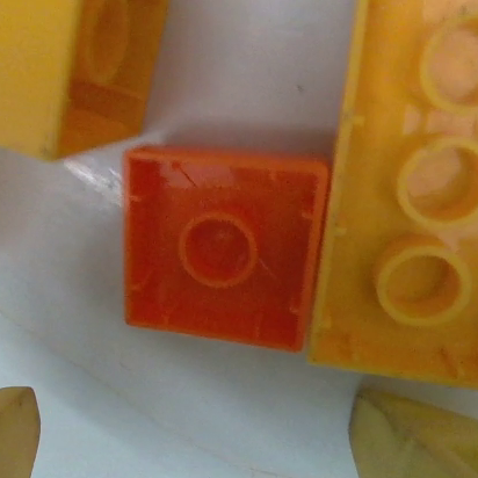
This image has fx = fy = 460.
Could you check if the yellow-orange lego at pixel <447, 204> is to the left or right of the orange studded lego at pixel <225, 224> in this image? right
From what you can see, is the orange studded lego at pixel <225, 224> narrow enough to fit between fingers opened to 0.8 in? no
